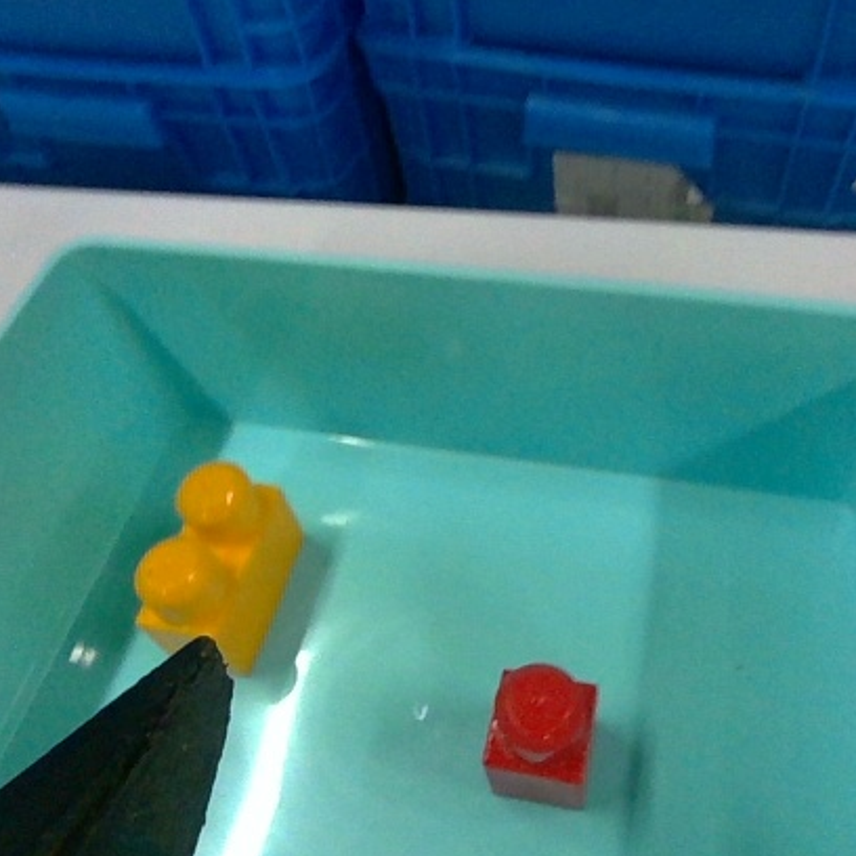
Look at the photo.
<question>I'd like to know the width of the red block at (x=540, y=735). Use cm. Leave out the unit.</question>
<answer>3.1</answer>
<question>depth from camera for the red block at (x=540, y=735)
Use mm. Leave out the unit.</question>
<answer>238</answer>
